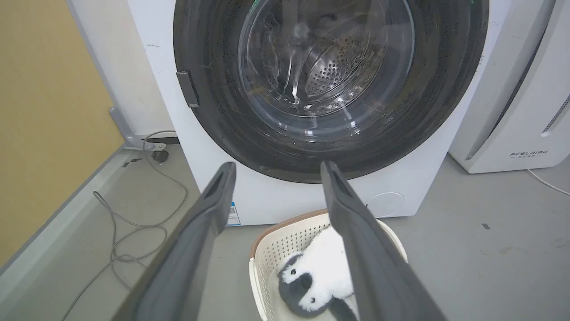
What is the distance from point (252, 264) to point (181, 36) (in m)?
0.41

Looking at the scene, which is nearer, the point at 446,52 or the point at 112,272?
the point at 446,52

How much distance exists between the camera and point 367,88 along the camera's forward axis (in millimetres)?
438

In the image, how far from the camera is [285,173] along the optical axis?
475 mm

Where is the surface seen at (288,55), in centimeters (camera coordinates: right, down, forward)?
(1.1, -18.5, 40.4)

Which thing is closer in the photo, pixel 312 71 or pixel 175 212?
pixel 312 71

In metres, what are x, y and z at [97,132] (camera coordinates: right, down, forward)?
(-0.752, -0.092, 0.864)

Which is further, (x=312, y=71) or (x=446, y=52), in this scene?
(x=312, y=71)

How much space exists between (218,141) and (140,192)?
2.088 feet

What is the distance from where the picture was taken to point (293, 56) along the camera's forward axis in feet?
1.33

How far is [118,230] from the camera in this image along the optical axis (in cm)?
71.8

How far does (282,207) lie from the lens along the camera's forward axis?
0.60 meters

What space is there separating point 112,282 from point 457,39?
0.94 meters

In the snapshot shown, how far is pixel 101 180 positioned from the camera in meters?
0.90

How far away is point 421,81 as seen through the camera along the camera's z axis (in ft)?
1.21

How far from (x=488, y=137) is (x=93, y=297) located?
128.5 cm

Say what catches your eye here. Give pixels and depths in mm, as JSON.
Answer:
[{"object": "door", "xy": [214, 120], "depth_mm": 405}, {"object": "yellow wall", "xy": [45, 111], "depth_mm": 667}]

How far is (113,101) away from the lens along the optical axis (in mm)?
953
